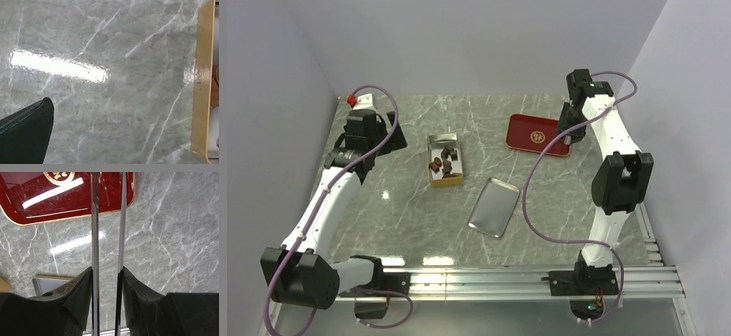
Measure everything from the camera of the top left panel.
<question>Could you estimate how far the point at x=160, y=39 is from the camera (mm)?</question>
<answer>366 mm.</answer>
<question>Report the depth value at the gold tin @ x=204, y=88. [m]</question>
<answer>0.331 m.</answer>
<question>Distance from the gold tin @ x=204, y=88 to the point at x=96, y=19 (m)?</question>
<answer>0.148 m.</answer>
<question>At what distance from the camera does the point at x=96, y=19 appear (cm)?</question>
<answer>36.4 cm.</answer>
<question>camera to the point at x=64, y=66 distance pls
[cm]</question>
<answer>35.9 cm.</answer>
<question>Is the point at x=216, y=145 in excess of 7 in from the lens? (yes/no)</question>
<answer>Yes.</answer>
